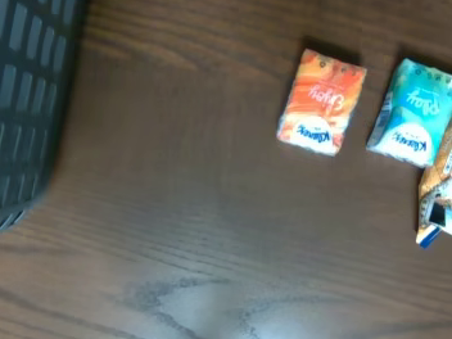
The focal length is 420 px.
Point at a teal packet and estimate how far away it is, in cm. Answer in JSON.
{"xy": [425, 90], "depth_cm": 32.5}
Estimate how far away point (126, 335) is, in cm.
39.8
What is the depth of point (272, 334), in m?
0.391
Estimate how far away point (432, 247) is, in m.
0.374
